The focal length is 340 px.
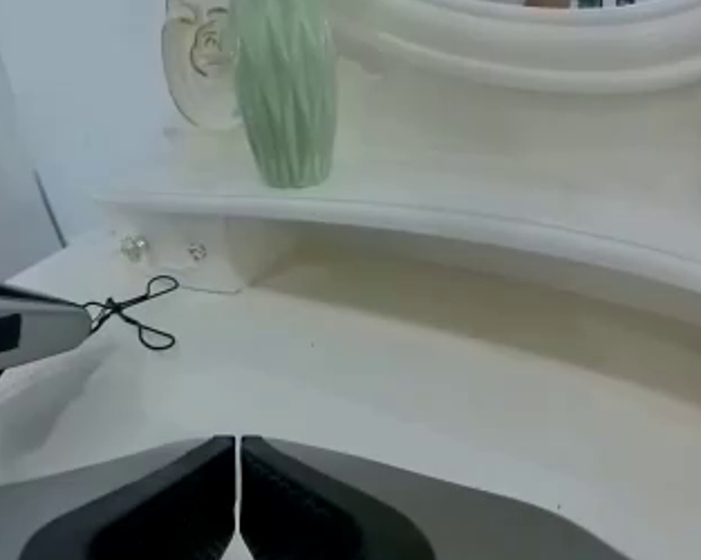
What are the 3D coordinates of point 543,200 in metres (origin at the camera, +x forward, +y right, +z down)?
(0.178, 0.104, -0.041)

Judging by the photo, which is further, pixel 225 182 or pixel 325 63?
pixel 225 182

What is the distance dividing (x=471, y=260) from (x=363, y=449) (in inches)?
7.00

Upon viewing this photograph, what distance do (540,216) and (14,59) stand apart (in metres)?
0.934

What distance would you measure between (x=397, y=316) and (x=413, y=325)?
1.3cm

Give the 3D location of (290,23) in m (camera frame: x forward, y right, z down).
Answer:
(0.136, -0.022, -0.121)

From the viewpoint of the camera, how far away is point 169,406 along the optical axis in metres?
0.165

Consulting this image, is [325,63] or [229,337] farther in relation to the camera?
[229,337]

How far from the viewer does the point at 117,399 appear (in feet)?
0.536

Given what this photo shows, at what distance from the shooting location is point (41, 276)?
280 millimetres

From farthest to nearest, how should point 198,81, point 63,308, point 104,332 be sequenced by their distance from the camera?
1. point 198,81
2. point 104,332
3. point 63,308

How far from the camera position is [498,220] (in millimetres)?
151

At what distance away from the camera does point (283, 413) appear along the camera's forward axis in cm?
17.0

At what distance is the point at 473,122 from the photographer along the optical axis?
22.4 cm

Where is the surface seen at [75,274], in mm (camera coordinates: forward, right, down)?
(284, -292, -5)

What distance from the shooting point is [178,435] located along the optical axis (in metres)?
0.151

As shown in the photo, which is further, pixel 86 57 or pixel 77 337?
pixel 86 57

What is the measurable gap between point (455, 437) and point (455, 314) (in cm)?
9.6

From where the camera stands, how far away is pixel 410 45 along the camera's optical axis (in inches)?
7.90

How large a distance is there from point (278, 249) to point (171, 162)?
19.3cm

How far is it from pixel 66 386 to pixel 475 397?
0.252m

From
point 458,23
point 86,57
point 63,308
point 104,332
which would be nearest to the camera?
point 63,308

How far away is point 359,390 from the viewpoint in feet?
0.606
